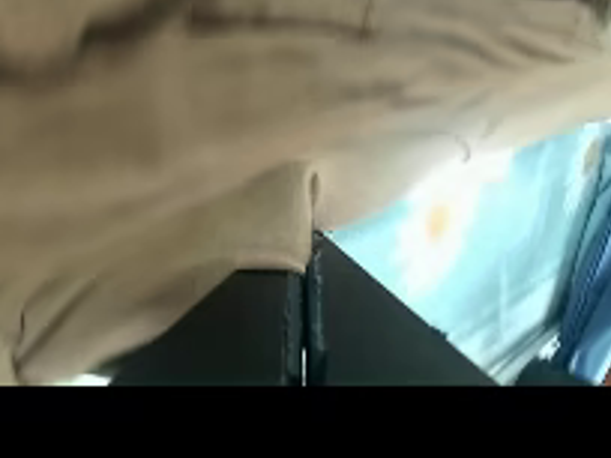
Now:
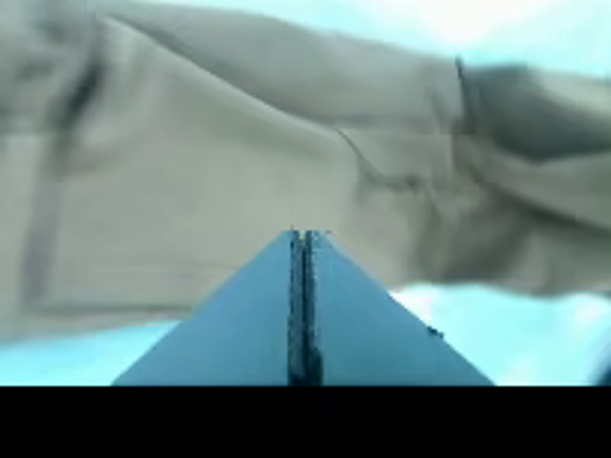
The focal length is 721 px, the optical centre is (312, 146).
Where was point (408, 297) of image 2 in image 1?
[442, 236]
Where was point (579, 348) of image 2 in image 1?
[511, 345]
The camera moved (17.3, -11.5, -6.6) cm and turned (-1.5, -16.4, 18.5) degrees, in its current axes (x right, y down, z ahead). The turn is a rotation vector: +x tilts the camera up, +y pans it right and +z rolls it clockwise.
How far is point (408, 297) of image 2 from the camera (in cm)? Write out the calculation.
Same point in image 1: (442, 236)
Lens distortion: small
Corrected for the turn = (442, 236) rotated by (1.5, 16.4, -18.5) degrees = (691, 139)
Shift in x = 691 - 408 = 283 px
Pixels from centre = 691 - 312 = 379 px
Depth = (focal length × move right - pixels from centre × move ahead) / shift = (721 × 17.3 - 379 × (-6.6)) / 283 = (12473.3 - (-2501.4)) / 283 = 14974.7 / 283 = 52.9 cm
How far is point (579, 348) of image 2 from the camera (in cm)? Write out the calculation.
Same point in image 1: (511, 345)
Lens distortion: small
Corrected for the turn = (511, 345) rotated by (1.5, 16.4, -18.5) degrees = (815, 233)
Shift in x = 815 - 579 = 236 px
Pixels from centre = 815 - 312 = 503 px
Depth = (focal length × move right - pixels from centre × move ahead) / shift = (721 × 17.3 - 503 × (-6.6)) / 236 = (12473.3 - (-3319.8)) / 236 = 15793.1 / 236 = 66.9 cm
